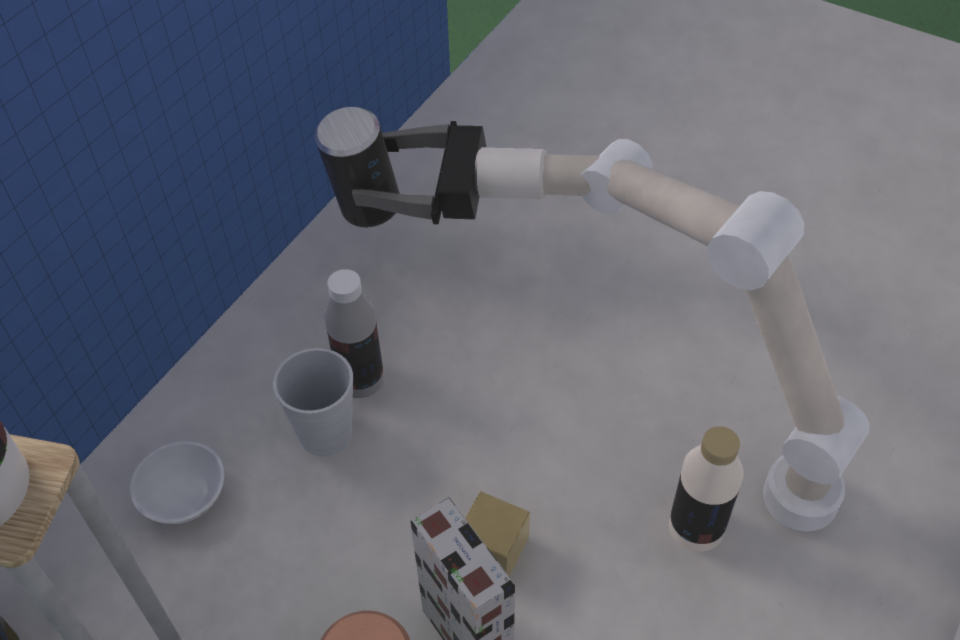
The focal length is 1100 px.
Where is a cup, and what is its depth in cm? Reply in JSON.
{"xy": [317, 390], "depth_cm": 106.7}
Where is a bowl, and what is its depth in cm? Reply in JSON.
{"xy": [177, 482], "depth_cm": 104.3}
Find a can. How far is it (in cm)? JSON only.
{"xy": [355, 162], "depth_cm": 108.2}
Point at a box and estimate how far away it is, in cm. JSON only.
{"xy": [461, 578], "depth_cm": 80.3}
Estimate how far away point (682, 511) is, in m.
0.96
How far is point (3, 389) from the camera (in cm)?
132.1
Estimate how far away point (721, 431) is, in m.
0.90
